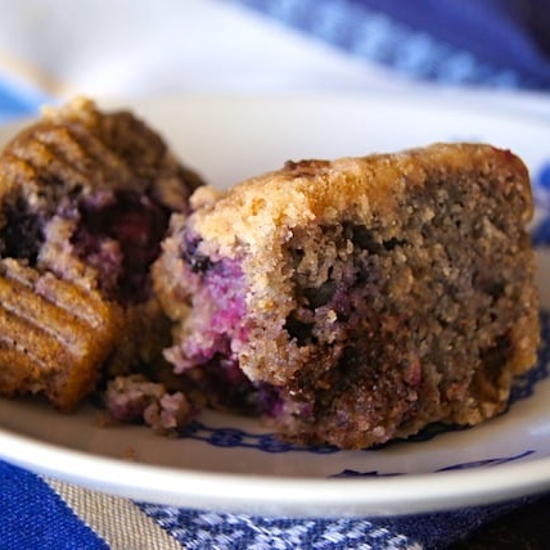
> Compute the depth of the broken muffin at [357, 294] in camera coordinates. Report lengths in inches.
8.5
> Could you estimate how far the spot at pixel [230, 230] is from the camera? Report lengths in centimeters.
21.7
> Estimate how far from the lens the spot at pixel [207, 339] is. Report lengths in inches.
8.9
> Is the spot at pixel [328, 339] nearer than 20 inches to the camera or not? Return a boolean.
True
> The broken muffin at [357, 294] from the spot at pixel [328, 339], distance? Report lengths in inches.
0.3
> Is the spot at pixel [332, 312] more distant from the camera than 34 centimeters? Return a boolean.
False
